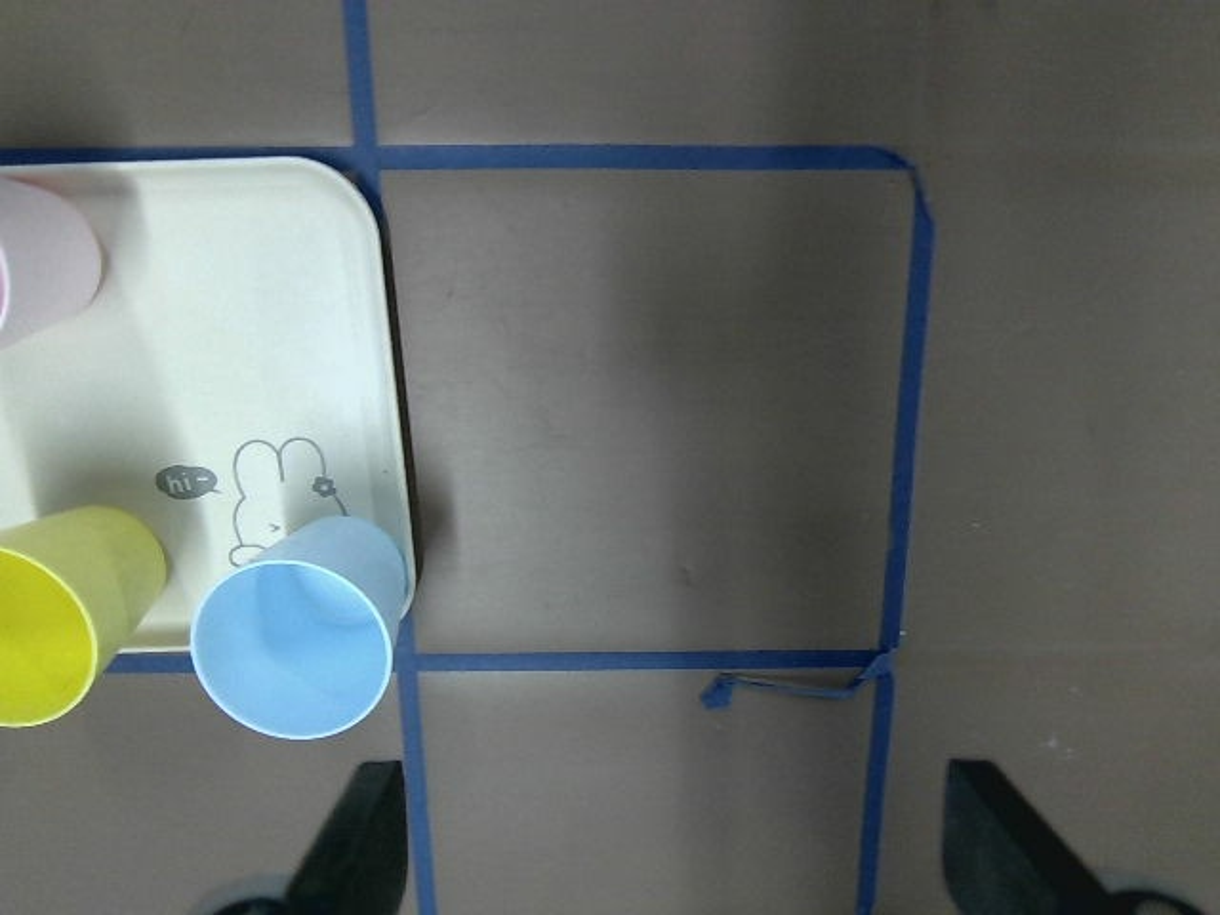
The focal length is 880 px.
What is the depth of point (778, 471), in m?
0.416
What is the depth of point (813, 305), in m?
0.395
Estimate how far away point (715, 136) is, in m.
0.375
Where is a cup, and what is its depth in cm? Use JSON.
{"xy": [294, 637], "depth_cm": 40.0}
